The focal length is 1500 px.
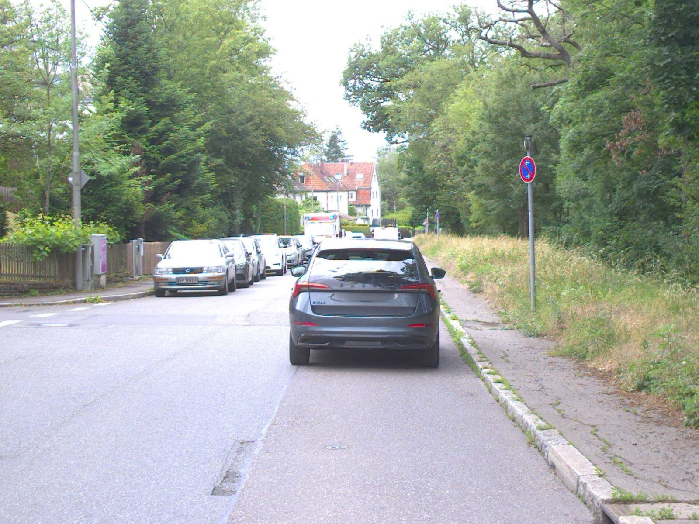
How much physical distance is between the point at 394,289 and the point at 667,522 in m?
8.59

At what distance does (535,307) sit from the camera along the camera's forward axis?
2556cm

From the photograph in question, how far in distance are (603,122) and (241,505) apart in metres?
36.8

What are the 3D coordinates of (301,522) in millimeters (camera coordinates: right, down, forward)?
(-256, 1381, 7992)

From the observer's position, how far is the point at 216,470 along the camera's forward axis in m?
9.91

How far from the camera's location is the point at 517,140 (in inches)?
2455

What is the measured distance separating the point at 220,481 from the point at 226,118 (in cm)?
5563

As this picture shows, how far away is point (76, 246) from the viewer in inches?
1369

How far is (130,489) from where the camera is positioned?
353 inches

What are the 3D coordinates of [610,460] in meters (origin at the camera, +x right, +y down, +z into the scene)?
(1.67, 1.27, 9.59)

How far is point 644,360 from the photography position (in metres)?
14.3

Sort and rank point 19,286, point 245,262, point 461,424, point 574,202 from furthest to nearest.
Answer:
point 574,202 → point 245,262 → point 19,286 → point 461,424

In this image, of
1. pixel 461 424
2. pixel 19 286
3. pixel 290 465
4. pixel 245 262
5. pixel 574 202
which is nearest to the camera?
pixel 290 465

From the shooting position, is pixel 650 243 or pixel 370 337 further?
pixel 650 243

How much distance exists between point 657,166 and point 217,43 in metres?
25.6

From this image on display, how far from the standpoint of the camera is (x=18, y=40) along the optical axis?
123 feet

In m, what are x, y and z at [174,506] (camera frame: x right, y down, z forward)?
(-0.98, 1.36, 8.41)

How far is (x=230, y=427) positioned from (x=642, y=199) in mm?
32450

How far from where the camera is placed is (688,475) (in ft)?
30.6

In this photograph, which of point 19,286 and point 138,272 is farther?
point 138,272

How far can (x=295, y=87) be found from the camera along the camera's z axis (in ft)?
236

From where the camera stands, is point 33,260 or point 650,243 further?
point 650,243

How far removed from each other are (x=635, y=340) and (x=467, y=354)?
433 centimetres
